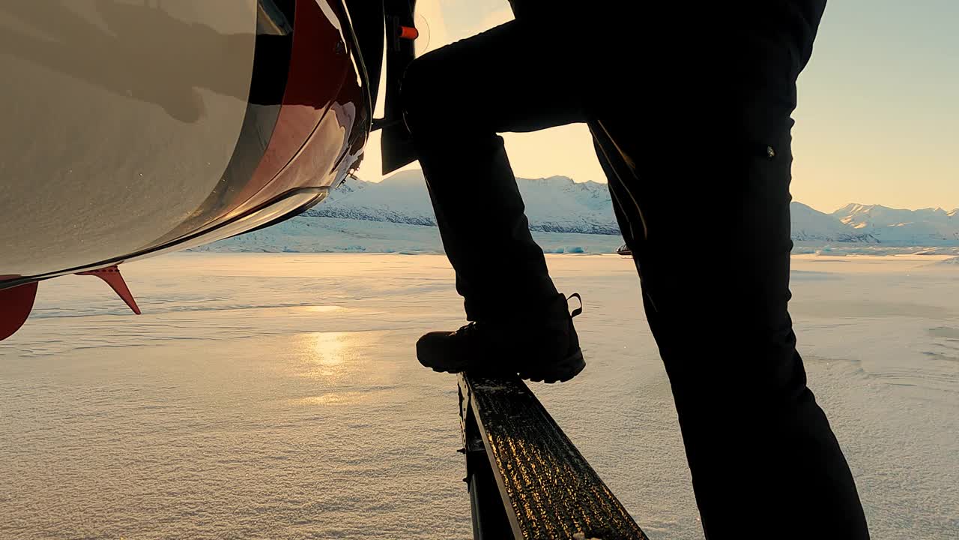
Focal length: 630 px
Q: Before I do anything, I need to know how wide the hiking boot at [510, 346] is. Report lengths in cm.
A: approx. 10.1 cm
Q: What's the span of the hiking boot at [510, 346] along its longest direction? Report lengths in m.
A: approx. 0.302 m
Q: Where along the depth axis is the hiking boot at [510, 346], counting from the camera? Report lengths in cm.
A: approx. 115.4 cm
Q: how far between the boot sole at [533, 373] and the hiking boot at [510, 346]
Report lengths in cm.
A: approx. 7.9 cm
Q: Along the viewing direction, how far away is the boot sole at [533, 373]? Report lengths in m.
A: approx. 1.190 m
